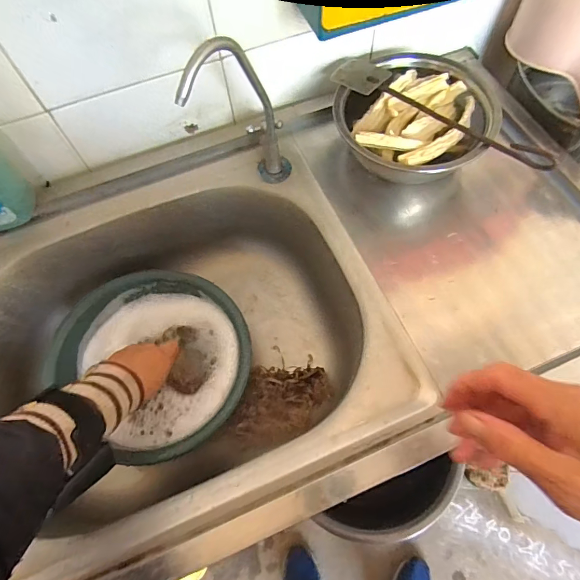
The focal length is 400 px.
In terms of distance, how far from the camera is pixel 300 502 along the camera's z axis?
33.9 centimetres

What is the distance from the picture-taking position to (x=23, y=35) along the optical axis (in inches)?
14.20

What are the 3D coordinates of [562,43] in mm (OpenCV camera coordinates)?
(317, -287, 463)

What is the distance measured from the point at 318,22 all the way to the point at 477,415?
14.50 inches

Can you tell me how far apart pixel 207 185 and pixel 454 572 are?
1070mm

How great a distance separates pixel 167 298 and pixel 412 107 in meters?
0.397

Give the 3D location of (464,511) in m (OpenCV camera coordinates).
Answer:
(0.448, 0.569, 1.024)

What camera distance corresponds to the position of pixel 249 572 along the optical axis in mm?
989

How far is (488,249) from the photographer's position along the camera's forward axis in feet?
1.463

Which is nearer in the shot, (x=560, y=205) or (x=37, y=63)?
(x=37, y=63)

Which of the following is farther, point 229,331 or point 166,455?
point 229,331

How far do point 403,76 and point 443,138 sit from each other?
10.4 cm

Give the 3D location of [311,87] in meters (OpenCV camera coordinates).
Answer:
(0.027, -0.262, 0.515)

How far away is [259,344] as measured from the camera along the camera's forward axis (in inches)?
22.49

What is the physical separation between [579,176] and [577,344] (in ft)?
0.687

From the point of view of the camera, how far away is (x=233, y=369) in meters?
0.498

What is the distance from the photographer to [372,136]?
0.441 m

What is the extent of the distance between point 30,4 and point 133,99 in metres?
0.121

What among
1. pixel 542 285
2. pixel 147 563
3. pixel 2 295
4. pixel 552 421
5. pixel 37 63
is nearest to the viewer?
pixel 552 421

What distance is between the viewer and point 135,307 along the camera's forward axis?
1.815 feet

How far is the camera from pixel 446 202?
0.510 meters

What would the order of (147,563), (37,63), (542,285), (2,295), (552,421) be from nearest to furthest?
(552,421)
(147,563)
(37,63)
(542,285)
(2,295)

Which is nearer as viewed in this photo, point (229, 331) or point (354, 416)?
point (354, 416)
